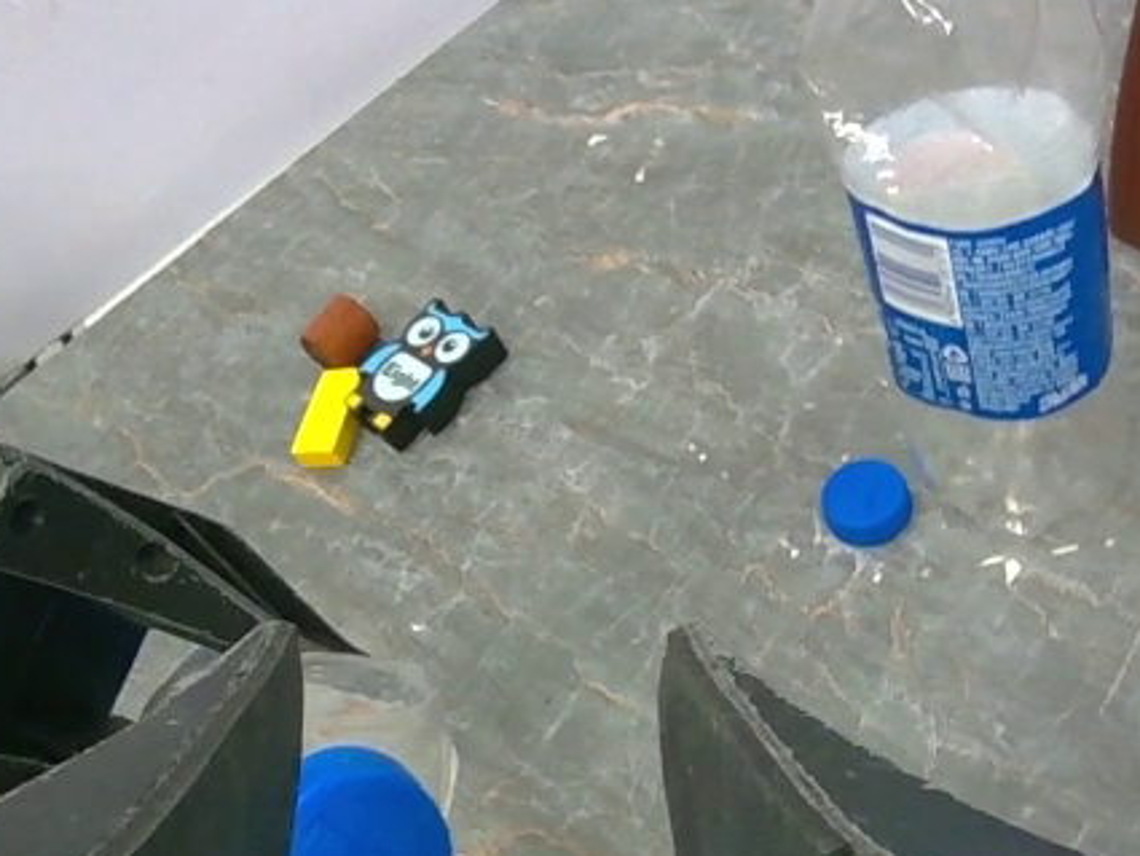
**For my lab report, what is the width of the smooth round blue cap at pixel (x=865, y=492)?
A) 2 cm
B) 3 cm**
B

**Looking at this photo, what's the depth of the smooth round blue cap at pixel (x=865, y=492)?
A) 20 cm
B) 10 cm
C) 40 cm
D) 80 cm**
C

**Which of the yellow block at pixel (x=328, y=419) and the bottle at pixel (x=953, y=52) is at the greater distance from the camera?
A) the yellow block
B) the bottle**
A

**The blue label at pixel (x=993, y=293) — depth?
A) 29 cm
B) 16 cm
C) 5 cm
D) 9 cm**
A

